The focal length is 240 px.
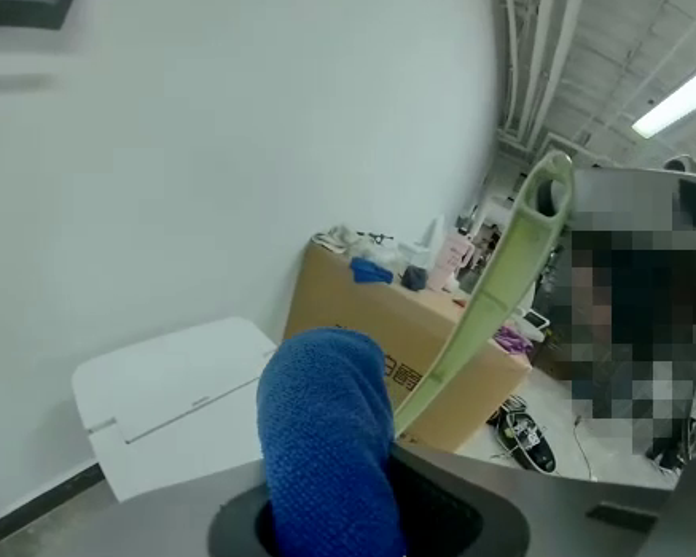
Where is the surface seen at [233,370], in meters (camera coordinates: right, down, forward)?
(-0.214, 0.161, 0.399)

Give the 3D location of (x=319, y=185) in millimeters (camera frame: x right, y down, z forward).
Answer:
(-88, -287, 737)

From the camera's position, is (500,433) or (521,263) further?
(500,433)

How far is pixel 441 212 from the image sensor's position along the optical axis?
6.772 ft

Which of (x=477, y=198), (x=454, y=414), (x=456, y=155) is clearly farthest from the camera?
(x=477, y=198)

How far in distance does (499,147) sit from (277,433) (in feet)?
13.364

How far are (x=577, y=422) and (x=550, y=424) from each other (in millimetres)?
474

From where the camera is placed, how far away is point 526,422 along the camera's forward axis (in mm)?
948

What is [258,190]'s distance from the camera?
57.4 centimetres

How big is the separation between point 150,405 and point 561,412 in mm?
2573

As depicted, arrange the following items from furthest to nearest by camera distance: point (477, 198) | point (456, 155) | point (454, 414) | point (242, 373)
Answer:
point (477, 198) > point (456, 155) > point (454, 414) > point (242, 373)

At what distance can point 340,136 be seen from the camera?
0.701 metres

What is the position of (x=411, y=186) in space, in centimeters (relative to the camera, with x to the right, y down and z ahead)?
(33.8, -50.8, 128.5)

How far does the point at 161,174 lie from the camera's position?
0.373 m

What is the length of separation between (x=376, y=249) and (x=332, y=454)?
855 millimetres

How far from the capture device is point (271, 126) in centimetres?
51.5

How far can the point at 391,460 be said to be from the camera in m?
0.072

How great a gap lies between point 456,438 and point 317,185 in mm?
891

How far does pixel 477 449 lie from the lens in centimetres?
86.4

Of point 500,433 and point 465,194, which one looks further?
point 465,194

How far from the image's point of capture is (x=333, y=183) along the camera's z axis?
0.786m

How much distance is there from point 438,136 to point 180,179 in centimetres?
131.9

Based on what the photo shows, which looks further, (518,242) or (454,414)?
(454,414)
